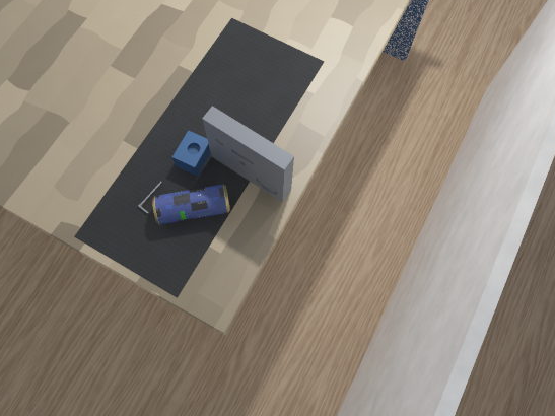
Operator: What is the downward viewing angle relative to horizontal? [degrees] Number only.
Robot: 72
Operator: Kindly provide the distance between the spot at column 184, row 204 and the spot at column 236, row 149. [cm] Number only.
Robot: 14
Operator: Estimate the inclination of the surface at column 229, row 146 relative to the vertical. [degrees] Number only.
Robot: 0
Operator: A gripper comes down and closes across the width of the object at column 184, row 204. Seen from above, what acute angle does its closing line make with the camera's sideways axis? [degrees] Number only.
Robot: 78
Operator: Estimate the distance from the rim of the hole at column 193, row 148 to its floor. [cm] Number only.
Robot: 1
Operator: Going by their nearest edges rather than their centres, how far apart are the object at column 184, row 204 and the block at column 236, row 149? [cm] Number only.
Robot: 4
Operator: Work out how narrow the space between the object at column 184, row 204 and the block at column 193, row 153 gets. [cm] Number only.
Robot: 4
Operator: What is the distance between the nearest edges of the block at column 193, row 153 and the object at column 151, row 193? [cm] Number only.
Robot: 4
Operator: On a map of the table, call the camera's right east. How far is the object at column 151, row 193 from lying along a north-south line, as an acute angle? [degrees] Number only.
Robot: 36
